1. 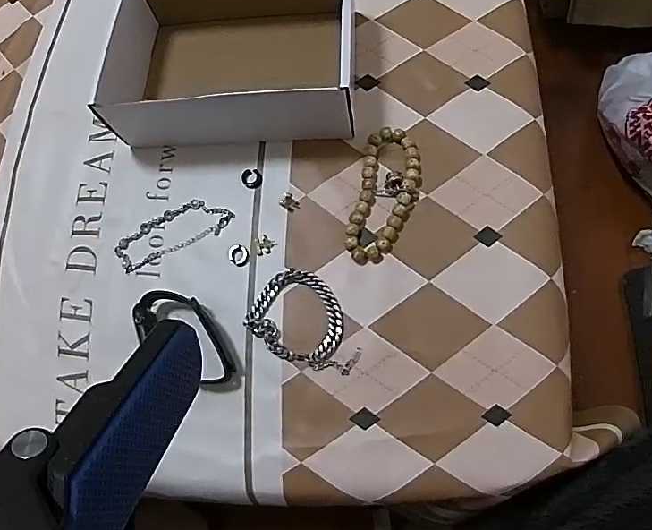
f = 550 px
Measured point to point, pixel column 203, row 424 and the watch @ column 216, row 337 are 60 mm apart.
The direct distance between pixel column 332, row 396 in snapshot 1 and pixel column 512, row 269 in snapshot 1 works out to 144 mm.
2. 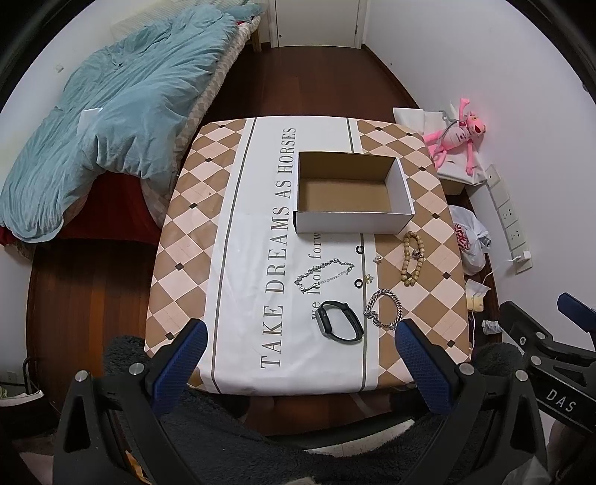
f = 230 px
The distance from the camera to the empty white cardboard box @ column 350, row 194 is 398 mm.
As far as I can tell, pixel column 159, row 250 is 364 mm from the camera.
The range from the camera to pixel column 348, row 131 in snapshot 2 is 463 mm.
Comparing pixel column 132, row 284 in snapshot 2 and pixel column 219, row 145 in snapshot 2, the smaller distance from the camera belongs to pixel column 219, row 145 in snapshot 2.
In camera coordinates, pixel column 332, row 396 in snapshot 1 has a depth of 350 mm.
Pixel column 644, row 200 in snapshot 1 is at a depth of 770 mm.
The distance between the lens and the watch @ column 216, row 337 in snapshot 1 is 365 mm.
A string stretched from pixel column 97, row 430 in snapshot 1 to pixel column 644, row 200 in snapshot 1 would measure 882 mm.
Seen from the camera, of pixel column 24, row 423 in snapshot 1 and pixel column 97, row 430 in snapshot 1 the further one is pixel column 24, row 423 in snapshot 1.
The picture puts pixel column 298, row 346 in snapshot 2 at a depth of 311 mm.
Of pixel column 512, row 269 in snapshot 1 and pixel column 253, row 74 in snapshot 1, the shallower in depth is pixel column 512, row 269 in snapshot 1.
